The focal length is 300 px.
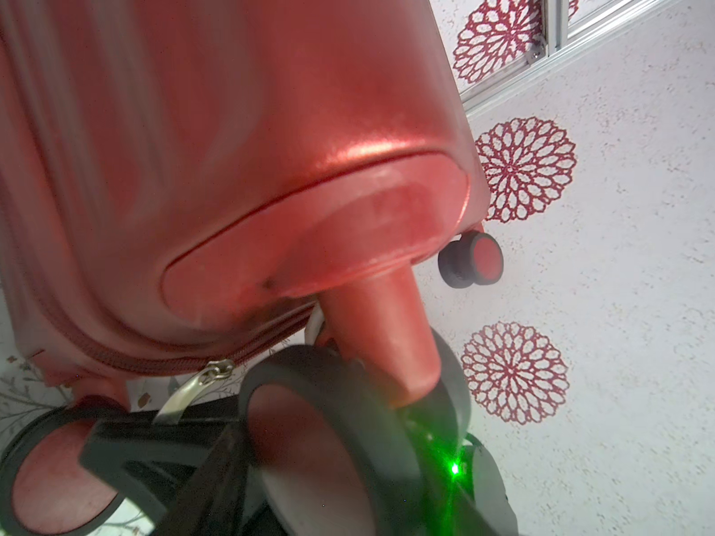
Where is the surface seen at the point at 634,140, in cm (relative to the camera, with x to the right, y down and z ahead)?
(45.5, -19.9, 54.7)

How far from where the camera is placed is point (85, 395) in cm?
15.2

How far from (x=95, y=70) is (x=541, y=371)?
0.690 metres

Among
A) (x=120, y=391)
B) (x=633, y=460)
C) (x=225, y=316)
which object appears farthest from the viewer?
(x=633, y=460)

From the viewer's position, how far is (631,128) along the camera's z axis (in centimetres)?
55.0

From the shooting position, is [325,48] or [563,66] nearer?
[325,48]

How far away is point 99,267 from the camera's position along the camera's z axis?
10.0 centimetres

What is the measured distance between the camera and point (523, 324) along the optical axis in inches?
23.88

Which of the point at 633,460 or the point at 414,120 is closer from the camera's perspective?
the point at 414,120

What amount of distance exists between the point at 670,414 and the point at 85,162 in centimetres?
72.8

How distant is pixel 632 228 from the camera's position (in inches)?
21.24

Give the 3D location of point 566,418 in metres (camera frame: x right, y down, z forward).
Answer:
(0.357, 0.243, 0.559)

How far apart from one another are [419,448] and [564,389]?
614 mm

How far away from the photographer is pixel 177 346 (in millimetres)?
122

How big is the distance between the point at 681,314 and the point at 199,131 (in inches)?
26.88

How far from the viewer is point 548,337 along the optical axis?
0.586m

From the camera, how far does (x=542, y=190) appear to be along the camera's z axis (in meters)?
0.613

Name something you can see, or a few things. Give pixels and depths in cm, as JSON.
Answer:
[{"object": "red zipper track", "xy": [142, 362], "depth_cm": 12.7}]
